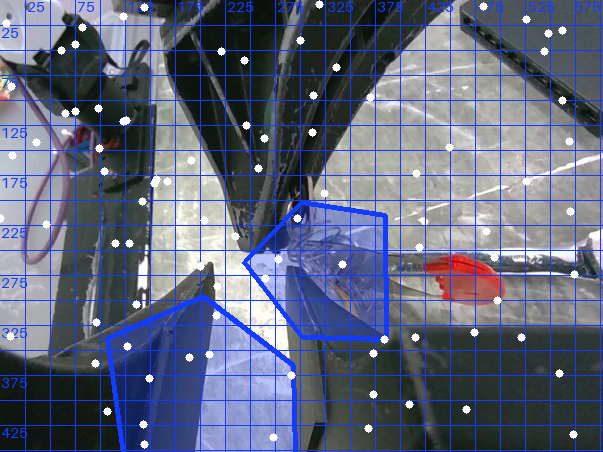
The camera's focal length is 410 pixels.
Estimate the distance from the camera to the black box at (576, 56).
289mm.

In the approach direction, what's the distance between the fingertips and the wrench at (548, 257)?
69mm.

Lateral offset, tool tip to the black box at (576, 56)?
226mm to the right.

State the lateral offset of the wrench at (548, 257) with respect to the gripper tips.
186mm to the right.

